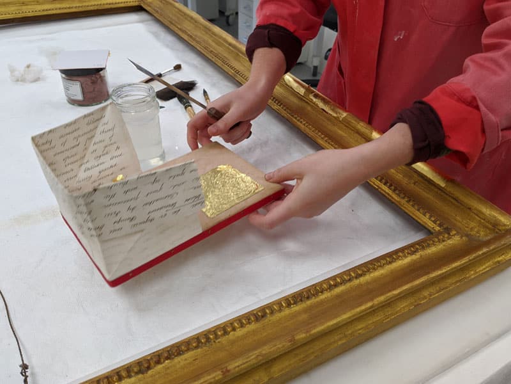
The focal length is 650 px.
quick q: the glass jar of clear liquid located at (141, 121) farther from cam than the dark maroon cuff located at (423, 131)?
Yes
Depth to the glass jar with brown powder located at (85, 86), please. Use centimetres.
109.7 centimetres
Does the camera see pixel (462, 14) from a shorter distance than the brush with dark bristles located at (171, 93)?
Yes
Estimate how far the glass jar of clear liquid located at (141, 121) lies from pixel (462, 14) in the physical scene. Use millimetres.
491 millimetres
